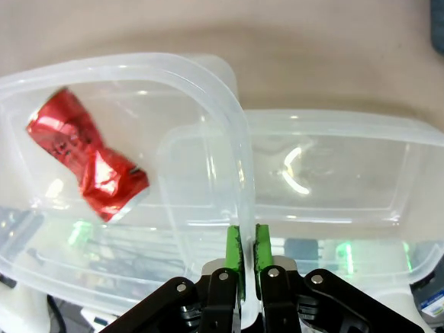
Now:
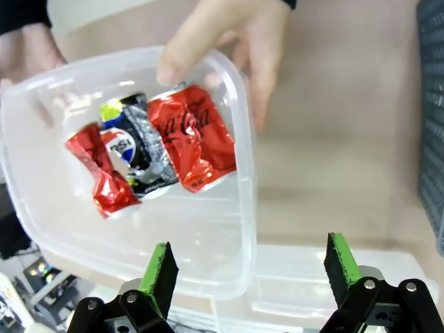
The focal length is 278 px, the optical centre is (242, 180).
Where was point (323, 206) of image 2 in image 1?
[310, 50]
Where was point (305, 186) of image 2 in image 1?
[285, 21]
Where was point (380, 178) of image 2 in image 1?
[382, 16]
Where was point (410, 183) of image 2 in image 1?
[420, 27]
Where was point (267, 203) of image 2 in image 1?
[233, 48]
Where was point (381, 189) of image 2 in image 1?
[384, 30]
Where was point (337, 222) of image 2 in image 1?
[330, 74]
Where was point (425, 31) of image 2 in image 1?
out of view
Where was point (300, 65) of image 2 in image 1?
out of view
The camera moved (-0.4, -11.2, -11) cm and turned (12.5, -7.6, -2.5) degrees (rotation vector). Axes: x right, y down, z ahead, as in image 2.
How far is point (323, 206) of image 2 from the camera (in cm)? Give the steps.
Match in image 1: (310, 50)
Lens distortion: too large to triangulate
Depth by eye ≈ 38.7 cm
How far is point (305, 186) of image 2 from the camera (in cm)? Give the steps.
Match in image 1: (285, 21)
Lens distortion: too large to triangulate
Depth by eye ≈ 38.3 cm
